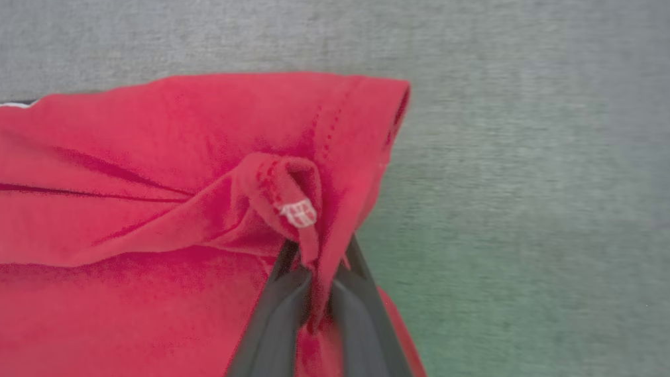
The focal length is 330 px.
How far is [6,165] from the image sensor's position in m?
0.12

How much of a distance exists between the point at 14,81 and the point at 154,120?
3.53 inches

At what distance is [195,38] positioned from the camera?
0.13 metres

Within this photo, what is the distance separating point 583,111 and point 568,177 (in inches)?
0.95

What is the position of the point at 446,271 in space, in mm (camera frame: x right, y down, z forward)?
(39, 29, 120)

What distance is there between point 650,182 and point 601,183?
17 mm

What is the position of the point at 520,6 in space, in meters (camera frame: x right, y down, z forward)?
(0.069, -0.068, 0.122)

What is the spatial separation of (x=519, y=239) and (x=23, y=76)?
8.63 inches

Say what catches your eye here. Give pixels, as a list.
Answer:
- small white label (299,213)

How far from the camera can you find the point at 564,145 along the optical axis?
4.66 inches

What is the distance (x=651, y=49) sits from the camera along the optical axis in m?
0.12

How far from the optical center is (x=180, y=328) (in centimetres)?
12.6

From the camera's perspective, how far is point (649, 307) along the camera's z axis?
11.6cm

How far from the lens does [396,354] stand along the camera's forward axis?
60 millimetres

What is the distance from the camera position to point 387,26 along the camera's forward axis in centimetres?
12.5
